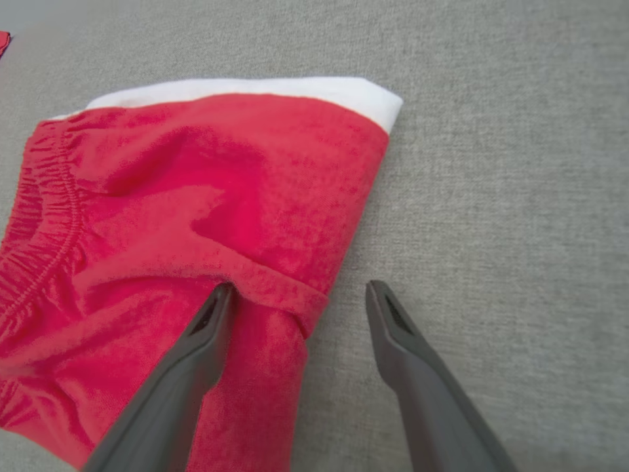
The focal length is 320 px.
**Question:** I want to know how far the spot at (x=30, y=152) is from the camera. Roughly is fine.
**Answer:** 13cm

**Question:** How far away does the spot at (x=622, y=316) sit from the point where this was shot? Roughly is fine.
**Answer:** 9cm

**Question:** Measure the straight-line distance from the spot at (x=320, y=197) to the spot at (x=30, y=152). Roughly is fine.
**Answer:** 13cm

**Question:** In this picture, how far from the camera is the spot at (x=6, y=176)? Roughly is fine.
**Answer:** 21cm

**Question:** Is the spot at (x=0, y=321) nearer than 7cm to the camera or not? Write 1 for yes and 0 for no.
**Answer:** 0

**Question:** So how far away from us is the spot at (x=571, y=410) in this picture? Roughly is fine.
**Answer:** 8cm

